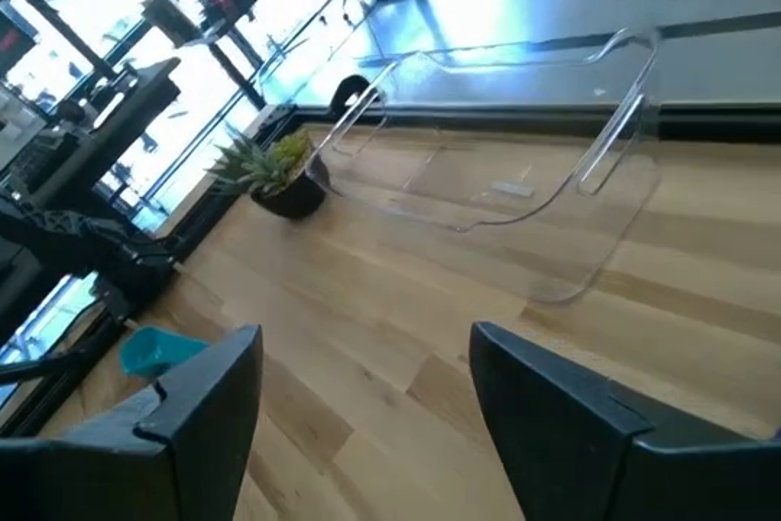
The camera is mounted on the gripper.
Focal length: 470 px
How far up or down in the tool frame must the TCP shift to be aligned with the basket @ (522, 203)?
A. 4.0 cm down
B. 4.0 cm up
A
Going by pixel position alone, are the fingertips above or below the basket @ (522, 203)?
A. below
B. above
A
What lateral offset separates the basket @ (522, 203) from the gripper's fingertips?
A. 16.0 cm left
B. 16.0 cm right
B
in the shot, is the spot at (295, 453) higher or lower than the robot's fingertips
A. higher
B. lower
B
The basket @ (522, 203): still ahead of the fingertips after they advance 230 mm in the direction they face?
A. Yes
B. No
A
